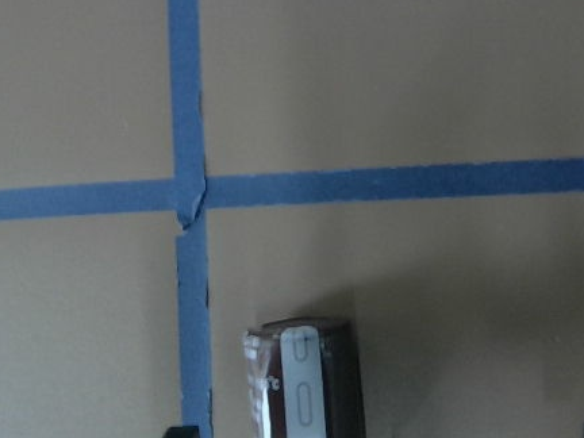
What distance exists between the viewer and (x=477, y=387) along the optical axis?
17.7 centimetres

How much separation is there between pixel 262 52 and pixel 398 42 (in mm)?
41

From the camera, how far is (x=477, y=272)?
177mm

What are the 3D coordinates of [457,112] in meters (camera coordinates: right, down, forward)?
(0.048, -0.031, 0.179)

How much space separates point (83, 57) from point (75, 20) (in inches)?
0.48

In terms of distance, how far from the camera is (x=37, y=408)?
20.6cm

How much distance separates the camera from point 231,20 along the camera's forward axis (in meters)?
0.194

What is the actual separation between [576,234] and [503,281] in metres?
0.024

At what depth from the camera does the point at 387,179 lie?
0.183m

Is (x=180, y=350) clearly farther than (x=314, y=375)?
Yes

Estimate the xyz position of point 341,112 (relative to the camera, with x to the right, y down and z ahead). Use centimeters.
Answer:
(1.5, -3.2, 18.6)

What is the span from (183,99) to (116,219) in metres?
0.043

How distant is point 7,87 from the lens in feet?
0.687

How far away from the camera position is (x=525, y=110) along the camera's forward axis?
17.5 cm

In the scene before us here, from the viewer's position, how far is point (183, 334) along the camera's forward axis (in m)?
0.196

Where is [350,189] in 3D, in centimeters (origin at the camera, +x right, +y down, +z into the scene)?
(1.8, -0.9, 18.5)

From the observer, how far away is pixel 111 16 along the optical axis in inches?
7.96

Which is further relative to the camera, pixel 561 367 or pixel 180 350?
pixel 180 350

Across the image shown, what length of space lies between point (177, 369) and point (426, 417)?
7.7cm

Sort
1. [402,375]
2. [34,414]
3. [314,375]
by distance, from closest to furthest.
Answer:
[314,375], [402,375], [34,414]

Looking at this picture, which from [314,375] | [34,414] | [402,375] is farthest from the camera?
[34,414]

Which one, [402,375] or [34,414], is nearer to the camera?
[402,375]

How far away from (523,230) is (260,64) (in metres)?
0.093
